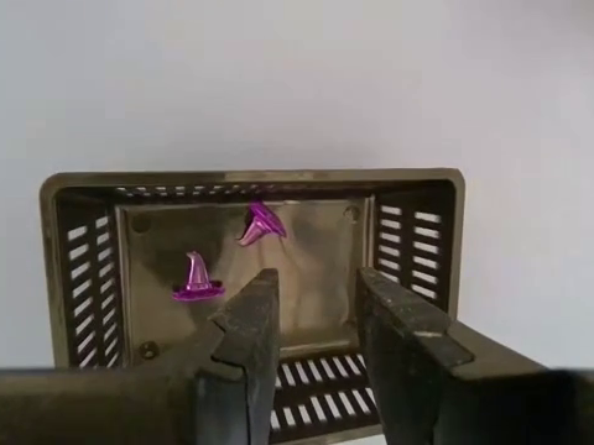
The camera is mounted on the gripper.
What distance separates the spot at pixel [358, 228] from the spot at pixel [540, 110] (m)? roughly 0.128 metres
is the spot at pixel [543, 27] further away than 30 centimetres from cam nope
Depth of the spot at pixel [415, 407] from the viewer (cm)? 7.4 centimetres or so.
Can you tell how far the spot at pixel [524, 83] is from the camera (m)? Roughly 0.227 metres from the viewpoint.
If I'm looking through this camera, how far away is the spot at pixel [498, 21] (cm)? Its depth is about 21.7 centimetres.
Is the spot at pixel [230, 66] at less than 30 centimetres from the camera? yep
